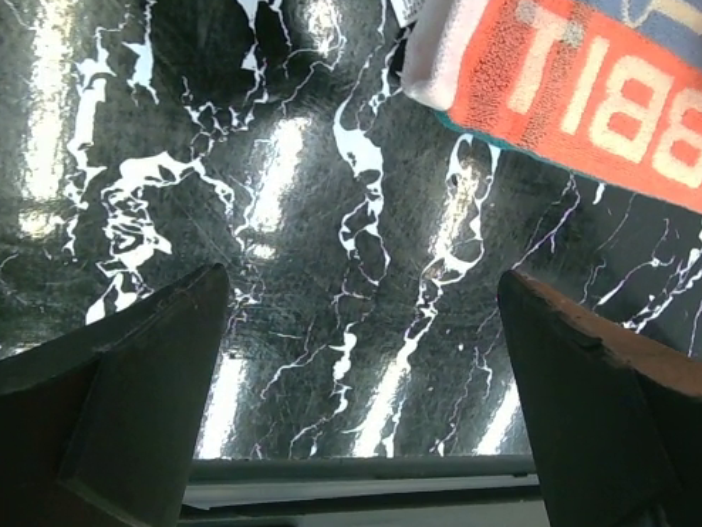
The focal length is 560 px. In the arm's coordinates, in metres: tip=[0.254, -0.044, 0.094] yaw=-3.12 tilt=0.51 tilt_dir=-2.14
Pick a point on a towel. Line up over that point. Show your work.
Towel: pixel (593, 26)
Spot straight below the gripper: (302, 167)
Error right in the picture ≈ 0.117 m
Error up in the picture ≈ 0.054 m
Picture right, in the arm's axes = (cos(yaw), sin(yaw)) = (cos(-3.12), sin(-3.12)) = (-1.000, -0.022)
Picture up, in the arm's axes = (-sin(yaw), cos(yaw)) = (0.022, -1.000)
Move = error right × picture right + error up × picture up = 0.117 × (-1.000, -0.022) + 0.054 × (0.022, -1.000) = (-0.116, -0.057) m
Target = tip + move = (0.254, -0.044) + (-0.116, -0.057) = (0.138, -0.101) m
Distance to move = √((-0.116)² + (-0.057)²) = 0.129 m
Lined up before the move (within 0.02 m)? 0.129 ≥ 0.02, so no
